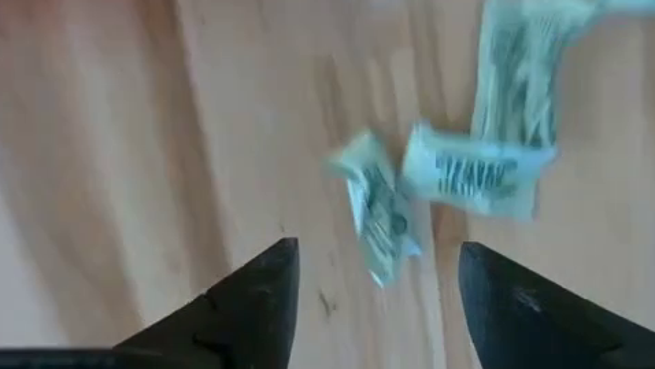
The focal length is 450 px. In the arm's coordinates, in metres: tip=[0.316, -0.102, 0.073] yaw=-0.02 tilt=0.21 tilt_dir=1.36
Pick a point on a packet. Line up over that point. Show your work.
Packet: at (377, 196)
Where the gripper would land: (364, 208)
Error right in the image: about 0.005 m
Error up in the image: about 0.005 m
Image right, in the arm's axes = (cos(yaw), sin(yaw)) = (cos(-0.02), sin(-0.02)) = (1.000, -0.020)
Image up, in the arm's axes = (-sin(yaw), cos(yaw)) = (0.020, 1.000)
Move = error right * image right + error up * image up = 0.005 * (1.000, -0.020) + 0.005 * (0.020, 1.000) = (0.005, 0.005) m
New position = tip + move = (0.316, -0.102) + (0.005, 0.005) = (0.321, -0.097) m
Distance to move = sqrt(0.005^2 + 0.005^2) = 0.007 m
Already lined up (within 0.02 m)? 0.007 < 0.02, so yes
